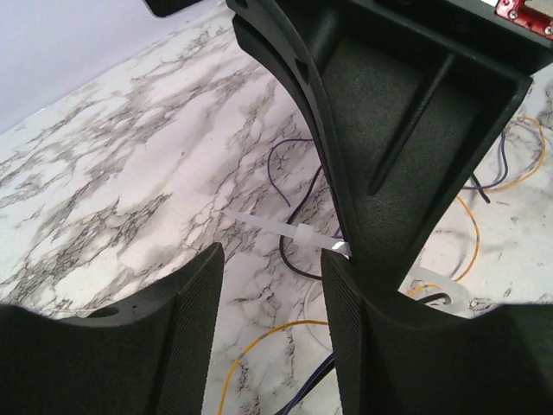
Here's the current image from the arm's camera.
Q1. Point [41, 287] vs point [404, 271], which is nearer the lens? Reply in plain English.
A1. From the camera's viewpoint, the closer of point [41, 287] and point [404, 271] is point [404, 271].

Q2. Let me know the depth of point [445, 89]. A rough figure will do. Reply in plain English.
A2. The camera sees point [445, 89] at a depth of 112mm.

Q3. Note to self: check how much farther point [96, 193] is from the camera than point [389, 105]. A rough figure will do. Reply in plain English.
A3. How much farther point [96, 193] is than point [389, 105] from the camera: 234mm.

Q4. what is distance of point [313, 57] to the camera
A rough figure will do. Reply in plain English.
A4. The z-distance from the camera to point [313, 57] is 108mm.

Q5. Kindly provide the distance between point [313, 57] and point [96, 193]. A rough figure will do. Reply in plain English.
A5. The distance separating point [313, 57] and point [96, 193] is roughly 312mm.

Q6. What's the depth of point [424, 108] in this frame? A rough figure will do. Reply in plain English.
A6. Measured from the camera, point [424, 108] is 106mm away.

